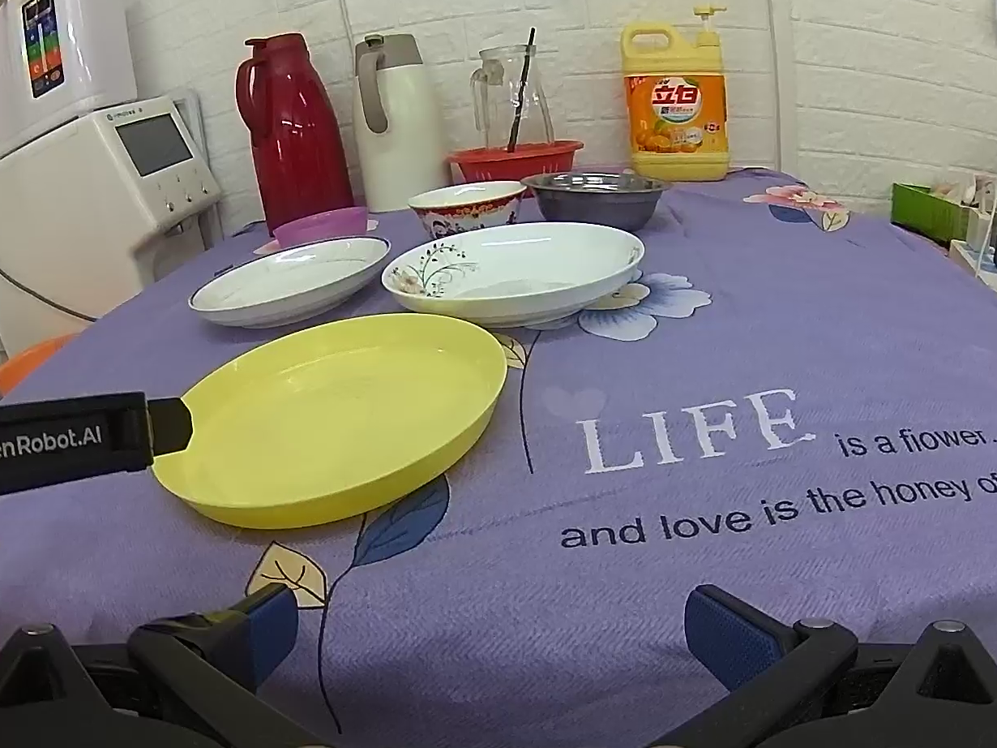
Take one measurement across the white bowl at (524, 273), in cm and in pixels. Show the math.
Real size ≈ 17.2 cm
Edge pixels: (388, 290), (640, 260)
Size in the image = sqrt((640 - 388)^2 + (290 - 260)^2) = 254 px
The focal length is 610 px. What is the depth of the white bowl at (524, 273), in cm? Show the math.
Distance from the camera = focal length * real size / size in the image = 610 * 17.2 / 254 = 41.3 cm
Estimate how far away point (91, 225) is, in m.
0.73
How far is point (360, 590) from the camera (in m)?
0.20
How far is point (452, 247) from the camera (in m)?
0.46
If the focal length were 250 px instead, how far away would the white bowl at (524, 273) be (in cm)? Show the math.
Distance from the camera = focal length * real size / size in the image = 250 * 17.2 / 254 = 16.9 cm
